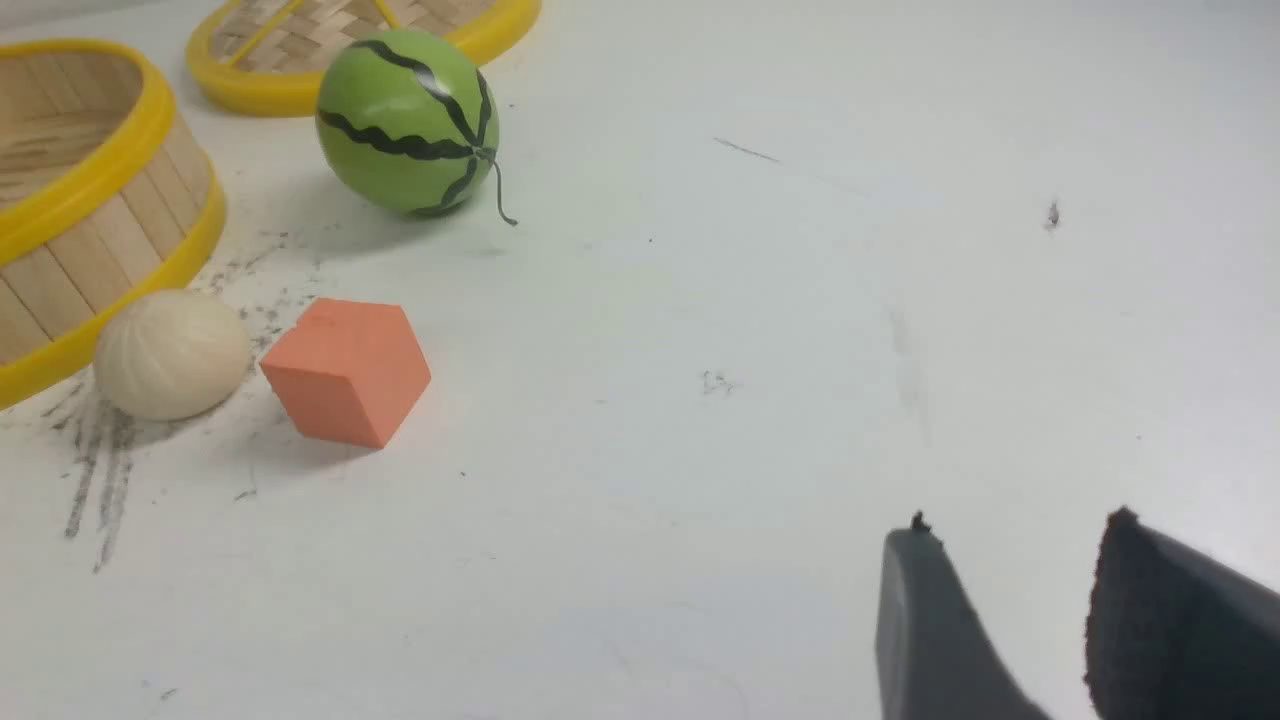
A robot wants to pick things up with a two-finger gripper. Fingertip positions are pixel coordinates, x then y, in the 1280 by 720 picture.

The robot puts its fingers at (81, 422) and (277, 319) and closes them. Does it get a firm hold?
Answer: Yes

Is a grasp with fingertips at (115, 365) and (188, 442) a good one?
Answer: Yes

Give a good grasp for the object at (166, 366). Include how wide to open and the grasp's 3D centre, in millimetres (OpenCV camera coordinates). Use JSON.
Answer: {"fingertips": [[97, 403], [270, 338]], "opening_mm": 65, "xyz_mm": [-179, -2, 345]}

